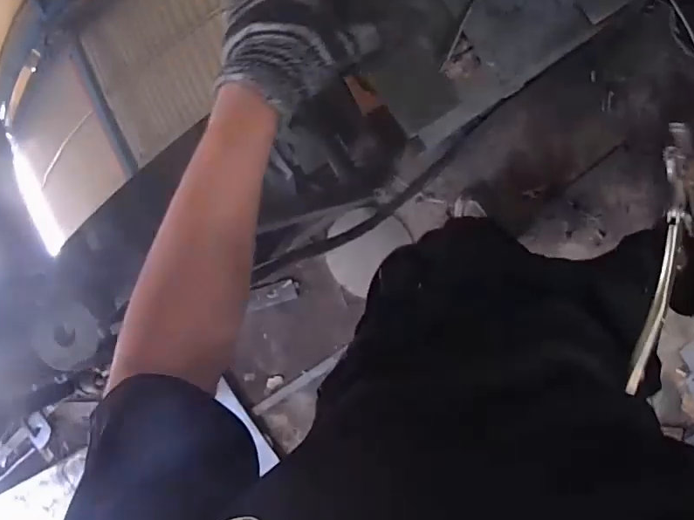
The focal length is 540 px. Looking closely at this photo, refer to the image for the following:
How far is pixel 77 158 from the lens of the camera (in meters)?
1.270

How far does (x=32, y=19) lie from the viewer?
3.511 ft

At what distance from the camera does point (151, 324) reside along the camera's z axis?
349 mm

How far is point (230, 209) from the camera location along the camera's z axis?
1.222 ft

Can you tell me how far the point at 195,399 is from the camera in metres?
0.319

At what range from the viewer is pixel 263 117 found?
1.250ft

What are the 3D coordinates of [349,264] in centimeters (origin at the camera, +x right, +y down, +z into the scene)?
(0.6, 1.3, 153.5)

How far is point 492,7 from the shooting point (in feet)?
3.923

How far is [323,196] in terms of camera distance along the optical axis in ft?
4.841

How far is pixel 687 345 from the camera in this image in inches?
48.02
